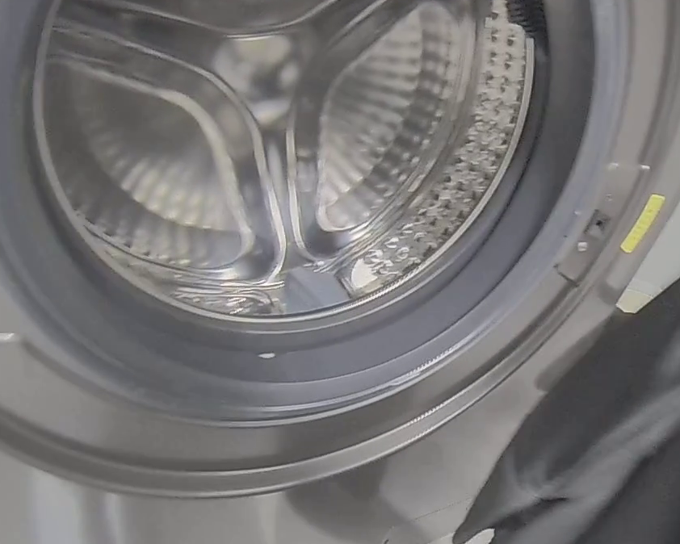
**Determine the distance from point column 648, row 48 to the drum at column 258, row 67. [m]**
0.347 metres.

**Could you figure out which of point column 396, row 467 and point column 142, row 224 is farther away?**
Point column 142, row 224.

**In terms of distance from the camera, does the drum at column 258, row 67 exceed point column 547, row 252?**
Yes.

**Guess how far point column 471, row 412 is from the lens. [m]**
0.343 metres.

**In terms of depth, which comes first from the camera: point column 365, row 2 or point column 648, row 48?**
Point column 648, row 48.

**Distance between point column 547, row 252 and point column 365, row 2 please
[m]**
0.336 metres.

